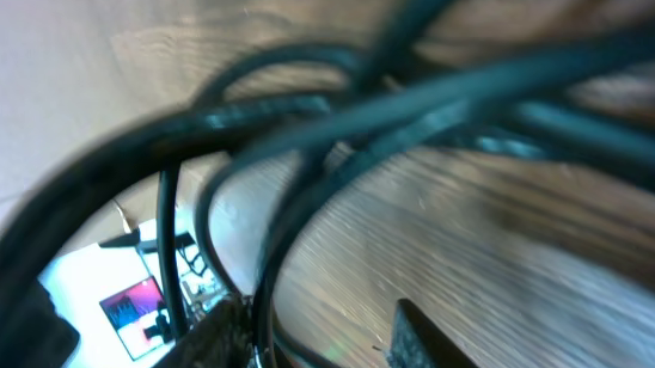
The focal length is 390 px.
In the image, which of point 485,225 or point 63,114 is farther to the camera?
point 63,114

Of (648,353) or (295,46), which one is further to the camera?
(295,46)

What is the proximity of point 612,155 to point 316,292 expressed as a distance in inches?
7.87

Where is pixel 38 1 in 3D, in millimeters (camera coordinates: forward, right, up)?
(641, -489, 309)

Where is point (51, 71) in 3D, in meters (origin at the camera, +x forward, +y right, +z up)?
(0.683, -0.494, 0.203)

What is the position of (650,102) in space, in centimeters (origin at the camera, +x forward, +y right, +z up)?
(6.2, 5.2, 1.3)

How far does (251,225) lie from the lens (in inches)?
12.32

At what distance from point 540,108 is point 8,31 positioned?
0.838 metres

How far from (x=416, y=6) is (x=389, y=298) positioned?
116mm

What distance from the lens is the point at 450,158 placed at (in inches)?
4.08

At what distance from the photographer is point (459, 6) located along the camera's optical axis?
0.272 ft

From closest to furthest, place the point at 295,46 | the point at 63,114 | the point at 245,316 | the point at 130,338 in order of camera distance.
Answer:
the point at 245,316, the point at 295,46, the point at 63,114, the point at 130,338

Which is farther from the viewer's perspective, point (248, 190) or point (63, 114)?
point (63, 114)

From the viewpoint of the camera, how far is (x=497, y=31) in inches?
3.08

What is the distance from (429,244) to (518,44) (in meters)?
0.069

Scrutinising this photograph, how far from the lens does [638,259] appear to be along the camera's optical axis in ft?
0.241

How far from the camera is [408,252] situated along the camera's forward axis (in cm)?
13.9

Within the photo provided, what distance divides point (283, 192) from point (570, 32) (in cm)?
16.3

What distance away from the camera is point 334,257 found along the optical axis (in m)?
0.198

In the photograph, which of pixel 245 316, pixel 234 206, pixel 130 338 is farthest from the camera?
pixel 130 338

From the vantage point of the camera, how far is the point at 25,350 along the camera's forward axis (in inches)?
4.40

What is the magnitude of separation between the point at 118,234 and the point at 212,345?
0.906 m

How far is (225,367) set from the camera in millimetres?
70
